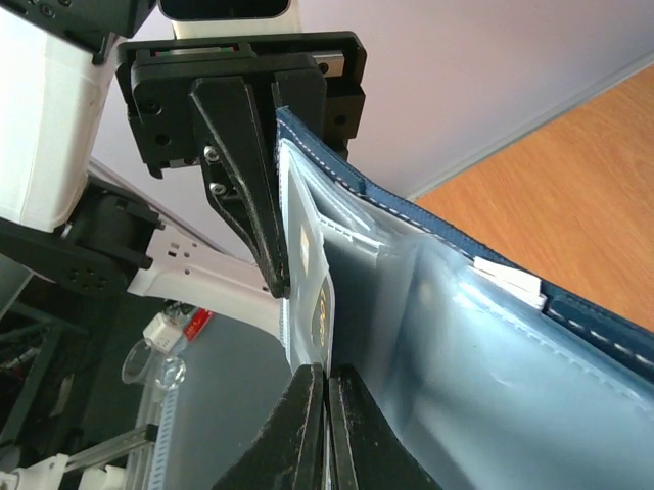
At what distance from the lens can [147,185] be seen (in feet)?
2.296

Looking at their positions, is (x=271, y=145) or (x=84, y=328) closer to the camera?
(x=271, y=145)

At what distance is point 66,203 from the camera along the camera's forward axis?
319mm

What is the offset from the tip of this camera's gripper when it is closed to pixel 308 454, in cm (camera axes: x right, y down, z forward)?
(-0.3, -0.2, -3.6)

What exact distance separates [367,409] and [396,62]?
2.003 ft

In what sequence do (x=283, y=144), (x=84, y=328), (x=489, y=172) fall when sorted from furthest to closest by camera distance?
(x=84, y=328) → (x=489, y=172) → (x=283, y=144)

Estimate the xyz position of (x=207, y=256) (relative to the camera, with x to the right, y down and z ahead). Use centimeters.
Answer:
(-11.9, 1.5, 41.3)

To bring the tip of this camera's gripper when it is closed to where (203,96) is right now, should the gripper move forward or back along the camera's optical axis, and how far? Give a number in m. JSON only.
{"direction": "forward", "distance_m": 0.049}

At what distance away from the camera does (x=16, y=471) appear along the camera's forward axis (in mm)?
804

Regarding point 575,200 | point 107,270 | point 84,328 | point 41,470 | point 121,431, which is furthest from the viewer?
point 84,328

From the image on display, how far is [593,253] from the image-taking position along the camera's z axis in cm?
46.4

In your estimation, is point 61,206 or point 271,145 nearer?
point 271,145

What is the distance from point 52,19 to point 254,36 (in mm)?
124

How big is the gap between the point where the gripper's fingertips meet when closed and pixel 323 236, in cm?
3.7

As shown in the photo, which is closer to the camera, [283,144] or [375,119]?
[283,144]

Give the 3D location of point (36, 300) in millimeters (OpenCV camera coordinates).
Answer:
(-2497, 508, 3448)

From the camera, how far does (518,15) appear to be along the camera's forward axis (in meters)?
0.559

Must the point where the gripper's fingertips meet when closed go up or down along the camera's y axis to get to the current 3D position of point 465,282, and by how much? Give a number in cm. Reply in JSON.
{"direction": "up", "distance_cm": 2.6}

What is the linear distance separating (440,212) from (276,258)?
541 mm

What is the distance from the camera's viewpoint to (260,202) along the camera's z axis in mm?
141

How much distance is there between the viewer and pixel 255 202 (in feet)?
0.461

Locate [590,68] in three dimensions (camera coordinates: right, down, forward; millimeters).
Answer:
(416, -271, 621)

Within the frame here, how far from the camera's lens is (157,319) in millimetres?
890

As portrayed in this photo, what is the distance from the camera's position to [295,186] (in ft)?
0.380

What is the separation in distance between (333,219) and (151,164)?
114 mm

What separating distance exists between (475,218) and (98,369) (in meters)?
3.331

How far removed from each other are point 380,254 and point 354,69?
116mm
